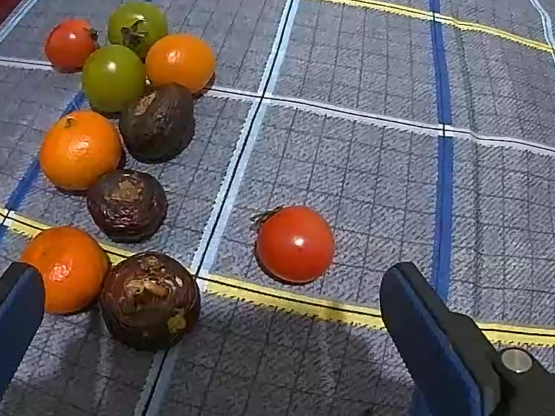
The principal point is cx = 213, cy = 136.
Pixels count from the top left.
**x, y, z in centimeters of the tangerine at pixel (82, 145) relative to the camera (x right, y up, z backward)?**
-5.8, -0.1, -19.9

